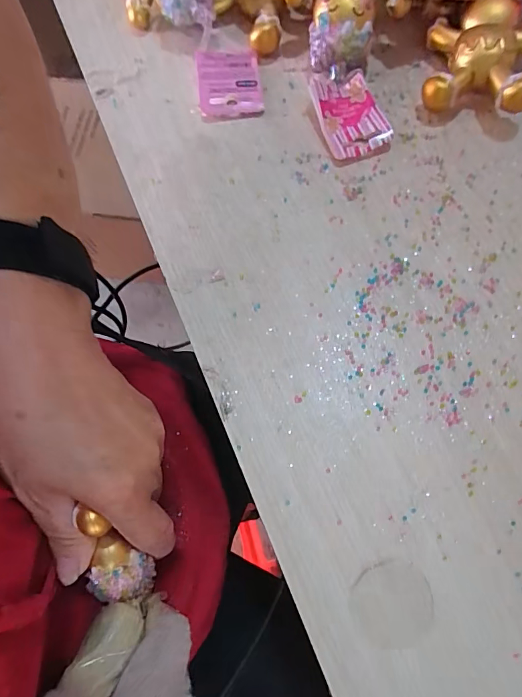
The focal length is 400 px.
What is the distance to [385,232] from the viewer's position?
0.937ft

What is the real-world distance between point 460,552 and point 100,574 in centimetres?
19.3

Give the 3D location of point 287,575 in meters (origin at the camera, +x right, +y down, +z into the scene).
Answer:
(0.015, 0.124, 0.203)

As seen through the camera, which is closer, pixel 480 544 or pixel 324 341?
pixel 480 544

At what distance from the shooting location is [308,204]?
303 millimetres

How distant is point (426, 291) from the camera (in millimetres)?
266

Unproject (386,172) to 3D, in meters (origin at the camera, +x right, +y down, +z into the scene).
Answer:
(0.094, -0.125, 0.310)

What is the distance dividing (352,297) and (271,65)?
214 mm

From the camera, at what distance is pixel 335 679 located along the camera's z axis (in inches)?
7.11

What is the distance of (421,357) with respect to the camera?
9.71 inches

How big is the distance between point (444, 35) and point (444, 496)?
13.61 inches

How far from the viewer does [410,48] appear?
1.168 ft

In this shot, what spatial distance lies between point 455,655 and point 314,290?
0.228 metres

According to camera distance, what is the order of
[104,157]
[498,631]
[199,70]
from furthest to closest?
[104,157] > [199,70] > [498,631]

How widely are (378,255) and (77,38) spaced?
0.998ft

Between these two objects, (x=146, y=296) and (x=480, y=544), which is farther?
(x=146, y=296)

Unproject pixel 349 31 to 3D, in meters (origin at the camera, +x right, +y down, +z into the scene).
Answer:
(0.068, -0.224, 0.327)

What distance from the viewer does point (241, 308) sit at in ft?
0.898

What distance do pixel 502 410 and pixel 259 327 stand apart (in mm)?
161

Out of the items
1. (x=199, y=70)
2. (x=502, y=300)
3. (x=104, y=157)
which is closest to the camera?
(x=502, y=300)

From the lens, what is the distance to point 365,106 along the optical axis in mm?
328

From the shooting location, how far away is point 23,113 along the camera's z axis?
9.03 inches

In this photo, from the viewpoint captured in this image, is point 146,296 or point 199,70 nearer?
point 199,70
